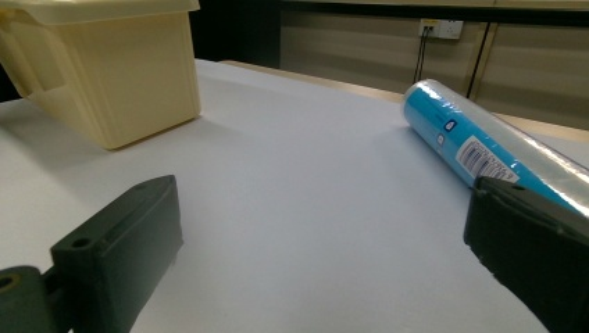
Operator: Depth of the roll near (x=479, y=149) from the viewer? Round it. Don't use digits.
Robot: twenty-four centimetres
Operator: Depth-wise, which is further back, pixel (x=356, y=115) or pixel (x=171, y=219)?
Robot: pixel (x=356, y=115)
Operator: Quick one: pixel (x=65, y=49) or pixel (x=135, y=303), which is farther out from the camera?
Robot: pixel (x=65, y=49)
